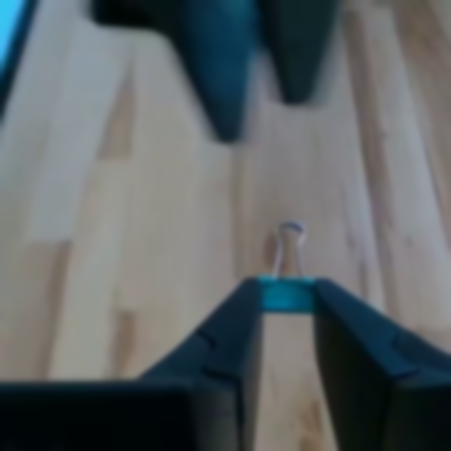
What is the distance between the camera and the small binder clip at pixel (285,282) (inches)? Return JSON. {"answer_in": 4}
